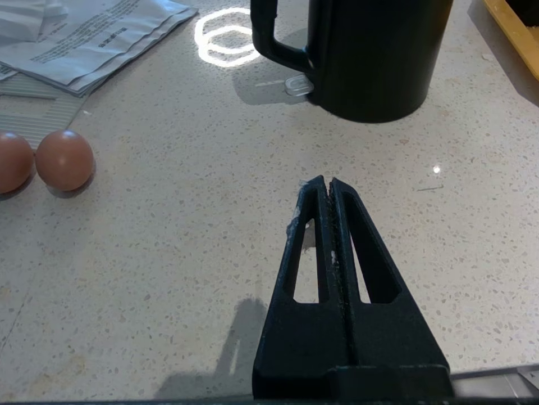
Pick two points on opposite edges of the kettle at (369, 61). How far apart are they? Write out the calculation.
Actual size: about 15.7 cm
Endpoints: (273, 61), (435, 61)
Apparent size = 435 - 273 = 162 px
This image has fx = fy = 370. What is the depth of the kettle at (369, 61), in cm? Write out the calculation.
Distance = focal length * actual size / apparent size = 370 * 15.7 / 162 = 35.9 cm
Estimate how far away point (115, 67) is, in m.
0.43
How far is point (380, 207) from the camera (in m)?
0.32
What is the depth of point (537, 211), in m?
0.32
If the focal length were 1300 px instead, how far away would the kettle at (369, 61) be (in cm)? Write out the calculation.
Distance = focal length * actual size / apparent size = 1300 * 15.7 / 162 = 126.0 cm
